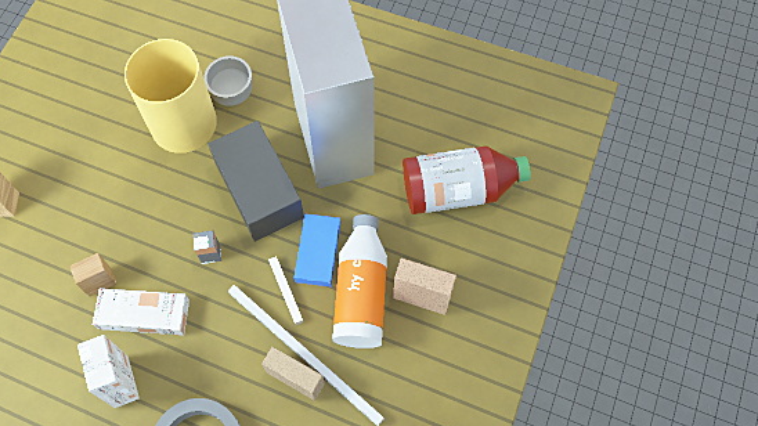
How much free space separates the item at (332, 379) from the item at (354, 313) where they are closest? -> ~0.027 m
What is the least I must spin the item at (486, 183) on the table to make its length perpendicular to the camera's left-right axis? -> ~80 degrees
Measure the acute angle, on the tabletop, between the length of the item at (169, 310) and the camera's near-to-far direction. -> ~88 degrees
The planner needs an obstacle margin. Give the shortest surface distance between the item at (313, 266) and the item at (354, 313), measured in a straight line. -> ~0.008 m
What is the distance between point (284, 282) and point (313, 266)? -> ~0.040 m
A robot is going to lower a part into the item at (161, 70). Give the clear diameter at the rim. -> ~0.085 m
